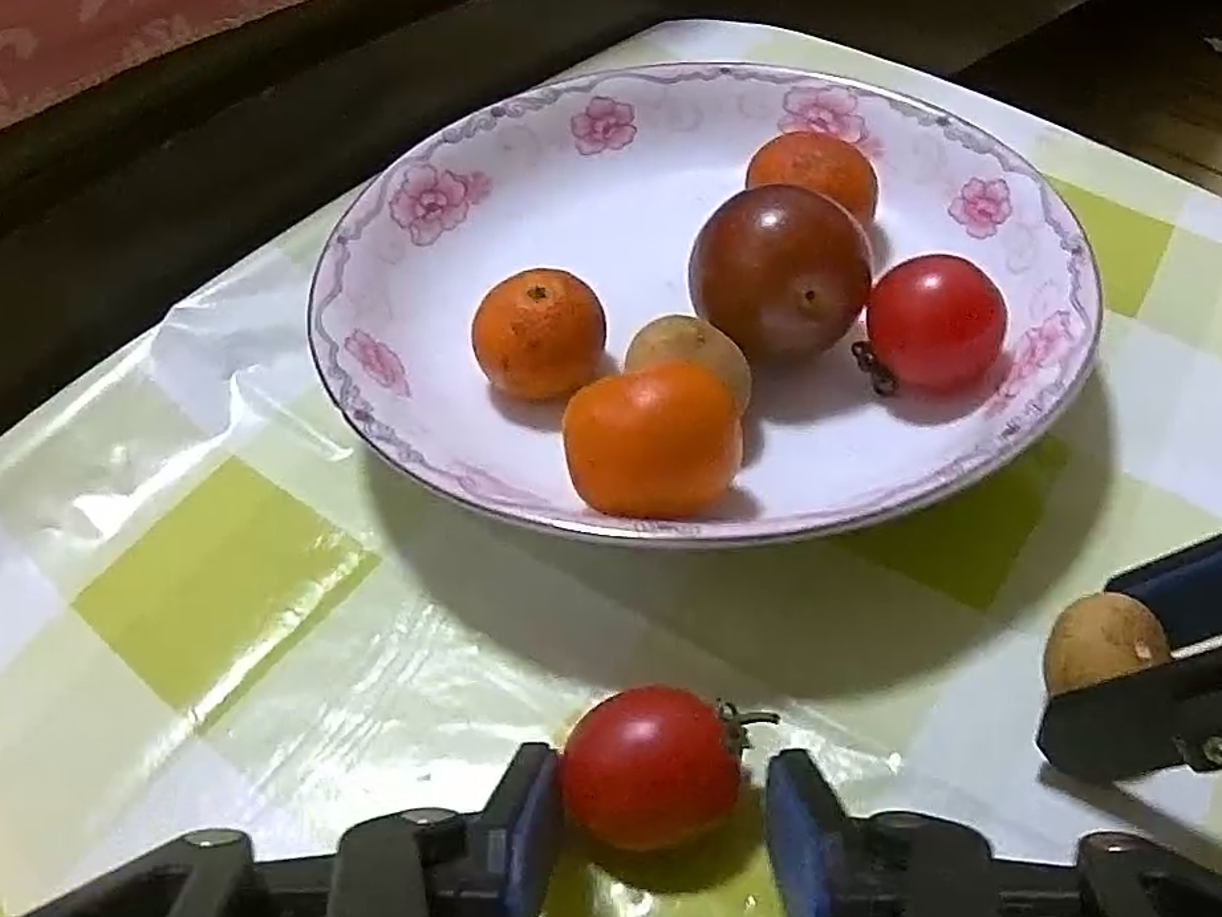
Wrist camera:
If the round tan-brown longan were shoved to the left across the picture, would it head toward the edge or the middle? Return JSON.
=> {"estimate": "the middle"}
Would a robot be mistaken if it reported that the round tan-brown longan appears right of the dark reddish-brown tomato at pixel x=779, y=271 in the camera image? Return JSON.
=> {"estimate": "no"}
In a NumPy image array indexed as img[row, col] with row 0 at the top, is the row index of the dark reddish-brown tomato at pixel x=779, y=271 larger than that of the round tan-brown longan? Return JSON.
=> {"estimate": "no"}
